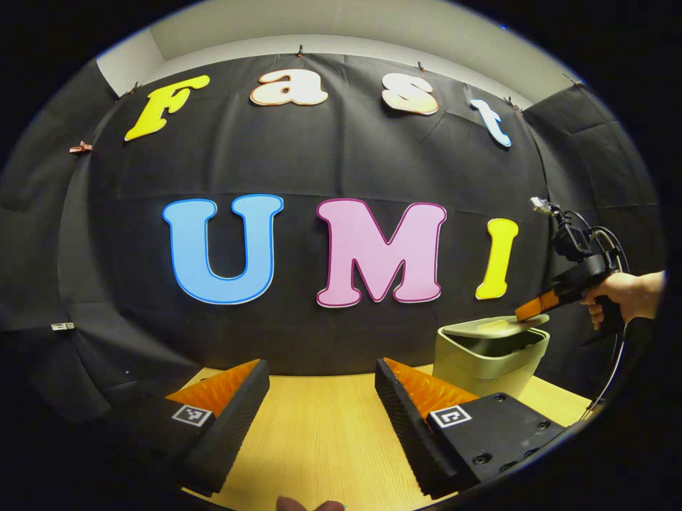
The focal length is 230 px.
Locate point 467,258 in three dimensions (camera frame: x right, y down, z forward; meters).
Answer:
(0.396, 0.008, 0.631)

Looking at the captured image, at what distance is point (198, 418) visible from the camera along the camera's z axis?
0.050 metres

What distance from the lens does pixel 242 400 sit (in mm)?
83

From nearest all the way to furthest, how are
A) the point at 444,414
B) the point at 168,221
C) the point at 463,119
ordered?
1. the point at 444,414
2. the point at 168,221
3. the point at 463,119

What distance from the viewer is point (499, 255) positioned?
2.136 feet

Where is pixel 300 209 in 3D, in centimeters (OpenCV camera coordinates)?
(-10.0, -13.4, 55.5)

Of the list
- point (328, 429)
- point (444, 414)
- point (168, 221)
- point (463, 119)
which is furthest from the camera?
point (463, 119)

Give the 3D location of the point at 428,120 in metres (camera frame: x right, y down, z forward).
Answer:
(0.302, -0.513, 0.594)

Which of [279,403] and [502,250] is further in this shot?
[502,250]

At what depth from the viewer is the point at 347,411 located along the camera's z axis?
0.463m

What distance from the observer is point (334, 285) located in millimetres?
580

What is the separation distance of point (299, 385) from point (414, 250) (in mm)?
580

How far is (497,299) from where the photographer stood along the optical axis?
2.157ft

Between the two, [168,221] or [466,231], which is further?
[466,231]

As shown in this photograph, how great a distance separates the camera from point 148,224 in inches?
18.69

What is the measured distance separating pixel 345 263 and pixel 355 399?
0.440 m

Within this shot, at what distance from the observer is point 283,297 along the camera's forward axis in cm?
56.9

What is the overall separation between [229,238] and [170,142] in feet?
1.436

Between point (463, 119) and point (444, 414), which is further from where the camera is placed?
point (463, 119)

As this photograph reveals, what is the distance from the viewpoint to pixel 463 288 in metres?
0.632

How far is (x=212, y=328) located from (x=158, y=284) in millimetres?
224

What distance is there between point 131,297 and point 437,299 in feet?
3.107

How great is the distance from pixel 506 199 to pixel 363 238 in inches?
22.90
